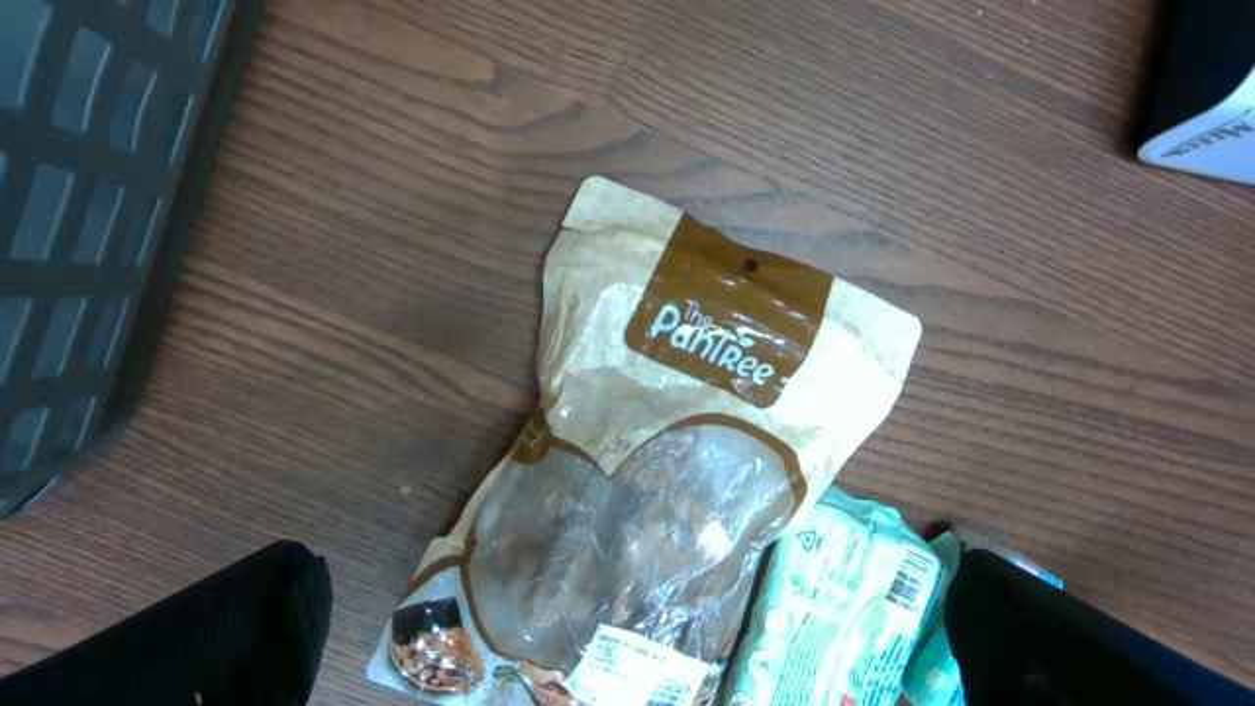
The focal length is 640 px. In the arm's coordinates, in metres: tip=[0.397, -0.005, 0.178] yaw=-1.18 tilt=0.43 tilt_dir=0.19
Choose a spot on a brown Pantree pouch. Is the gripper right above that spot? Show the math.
Brown Pantree pouch: at (720, 359)
Where the gripper would land: (590, 428)
Offset right in the image ≈ 0.052 m
Offset up in the image ≈ 0.026 m
Image right, in the arm's axes = (cos(yaw), sin(yaw)) = (cos(-1.18), sin(-1.18)) = (0.381, -0.925)
Image up, in the arm's axes = (-sin(yaw), cos(yaw)) = (0.925, 0.381)
Move = offset right × image right + offset up × image up = 0.052 × (0.381, -0.925) + 0.026 × (0.925, 0.381) = (0.044, -0.038) m
New position = tip + move = (0.397, -0.005) + (0.044, -0.038) = (0.441, -0.043) m
Distance to move = √(0.044² + (-0.038)²) = 0.058 m
Lined up (within 0.02 m)? 0.058 ≥ 0.02, so no
